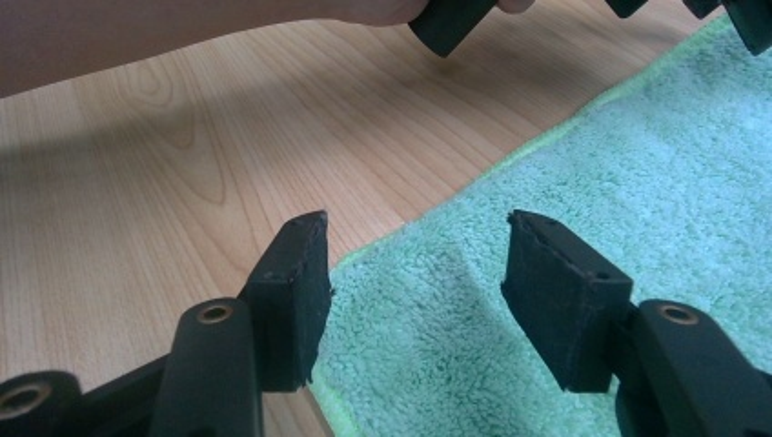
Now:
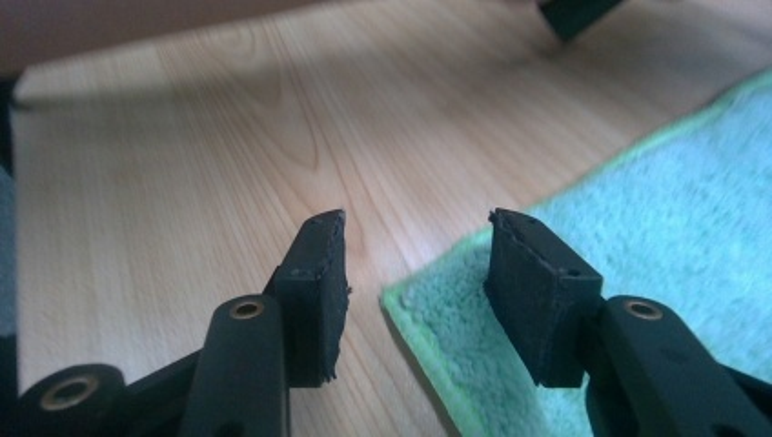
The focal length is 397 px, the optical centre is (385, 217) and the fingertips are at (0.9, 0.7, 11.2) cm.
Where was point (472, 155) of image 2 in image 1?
[365, 179]
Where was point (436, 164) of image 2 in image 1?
[331, 190]
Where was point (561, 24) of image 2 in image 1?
[435, 43]
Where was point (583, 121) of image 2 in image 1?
[463, 138]
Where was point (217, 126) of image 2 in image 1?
[132, 170]
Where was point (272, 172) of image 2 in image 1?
[182, 210]
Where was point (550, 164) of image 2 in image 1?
[433, 182]
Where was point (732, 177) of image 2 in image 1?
[582, 183]
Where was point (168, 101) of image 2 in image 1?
[86, 149]
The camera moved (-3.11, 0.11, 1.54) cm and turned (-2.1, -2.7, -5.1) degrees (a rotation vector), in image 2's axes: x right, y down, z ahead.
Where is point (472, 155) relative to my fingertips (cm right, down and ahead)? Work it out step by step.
Same point in image 1: (365, 179)
Lens distortion: small
With the camera's turn undone = (365, 179) rotated by (2.1, 2.7, 5.1) degrees = (388, 164)
Parallax in x = 388 - 472 = -84 px
Pixels from centre = 388 - 385 = 3 px
Depth = (focal length · move right - pixels from centre · move ahead) / parallax = (397 · (-3.11) - 3 · 1.54) / (-84) = (-1234.67 - 4.62) / (-84) = -1239.29 / (-84) = 14.8 cm
Right of the camera = (x - centre x) · depth / focal length = (472 - 385) · 14.8 / 397 = 3.2 cm
Down from the camera = (y - centre y) · depth / focal length = (155 - 217) · 14.8 / 397 = -2.3 cm
From the fingertips = (right, down, depth) - fingertips = (3.2, -2.3, 14.8) - (0.9, 0.7, 11.2) = (2.3, -3.0, 3.6) cm
Would closing now pinch that exact spot? no
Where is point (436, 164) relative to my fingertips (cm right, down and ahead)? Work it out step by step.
Same point in image 1: (331, 190)
Lens distortion: small
With the camera's turn undone = (331, 190) rotated by (2.1, 2.7, 5.1) degrees = (353, 172)
Parallax in x = 353 - 436 = -83 px
Pixels from centre = 353 - 385 = -32 px
Depth = (focal length · move right - pixels from centre · move ahead) / parallax = (397 · (-3.11) - (-32) · 1.54) / (-83) = (-1234.67 - (-49.28)) / (-83) = -1185.39 / (-83) = 14.3 cm
Right of the camera = (x - centre x) · depth / focal length = (436 - 385) · 14.3 / 397 = 1.8 cm
Down from the camera = (y - centre y) · depth / focal length = (164 - 217) · 14.3 / 397 = -1.9 cm
From the fingertips = (right, down, depth) - fingertips = (1.8, -1.9, 14.3) - (0.9, 0.7, 11.2) = (0.9, -2.6, 3.1) cm
Would closing now pinch that exact spot? no
